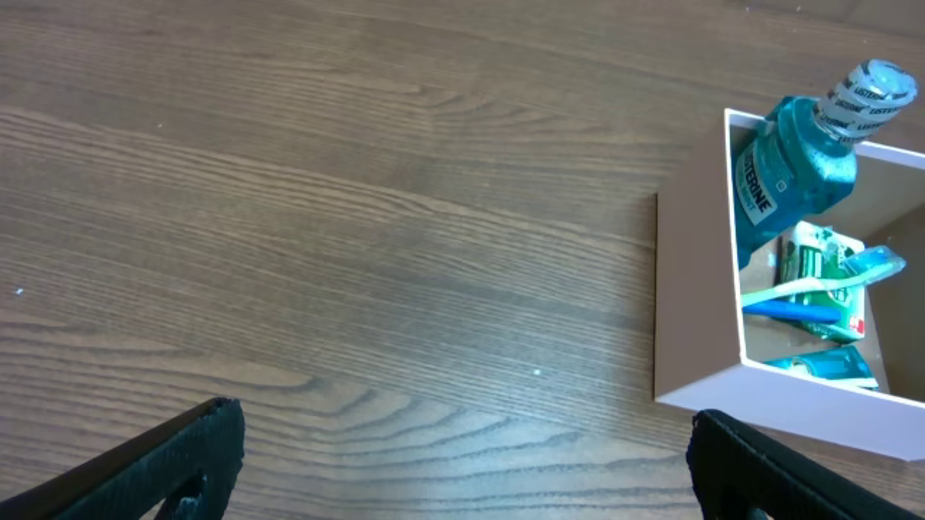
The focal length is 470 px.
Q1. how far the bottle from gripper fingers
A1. 28.1 cm

